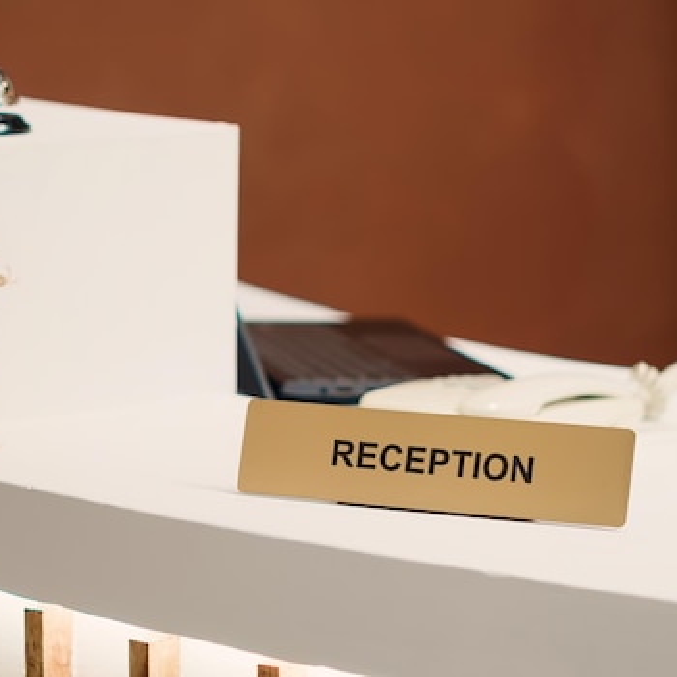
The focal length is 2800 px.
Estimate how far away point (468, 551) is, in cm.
177.6
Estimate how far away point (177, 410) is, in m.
2.19
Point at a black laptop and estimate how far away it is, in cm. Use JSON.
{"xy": [339, 358], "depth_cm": 245.4}
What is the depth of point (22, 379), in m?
2.11
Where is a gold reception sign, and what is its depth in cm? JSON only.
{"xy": [437, 462], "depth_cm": 186.4}
